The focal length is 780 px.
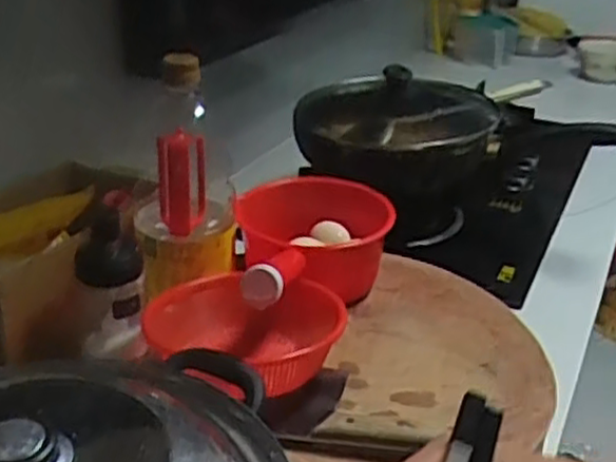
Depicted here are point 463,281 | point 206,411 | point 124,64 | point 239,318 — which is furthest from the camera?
point 124,64

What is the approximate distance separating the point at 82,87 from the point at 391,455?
0.76 meters

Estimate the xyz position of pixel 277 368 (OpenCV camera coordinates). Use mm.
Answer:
(-24, 112, 631)

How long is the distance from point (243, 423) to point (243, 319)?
264 mm

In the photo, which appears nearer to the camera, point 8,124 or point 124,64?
point 8,124

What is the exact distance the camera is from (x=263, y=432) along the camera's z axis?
0.50 m

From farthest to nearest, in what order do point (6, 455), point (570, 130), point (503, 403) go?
point (570, 130) > point (503, 403) > point (6, 455)

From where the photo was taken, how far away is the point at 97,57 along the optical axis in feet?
3.50

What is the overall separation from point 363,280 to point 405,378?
15.3cm

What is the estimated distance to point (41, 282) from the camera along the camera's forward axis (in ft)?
2.27

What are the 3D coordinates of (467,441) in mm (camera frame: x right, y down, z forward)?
(49, 65, 239)

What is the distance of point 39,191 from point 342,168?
17.03 inches

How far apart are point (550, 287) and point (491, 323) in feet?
1.01

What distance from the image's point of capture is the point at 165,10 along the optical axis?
957 millimetres

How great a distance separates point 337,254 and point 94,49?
19.17 inches

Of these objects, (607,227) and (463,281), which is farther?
(607,227)

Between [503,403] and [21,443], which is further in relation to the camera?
[503,403]

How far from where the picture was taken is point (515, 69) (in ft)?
8.04

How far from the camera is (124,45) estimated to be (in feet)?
3.35

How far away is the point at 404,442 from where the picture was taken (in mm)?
626

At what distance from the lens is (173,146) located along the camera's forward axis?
2.384ft

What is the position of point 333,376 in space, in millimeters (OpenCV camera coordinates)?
(24, 134, 718)

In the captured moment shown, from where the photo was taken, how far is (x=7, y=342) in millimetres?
693
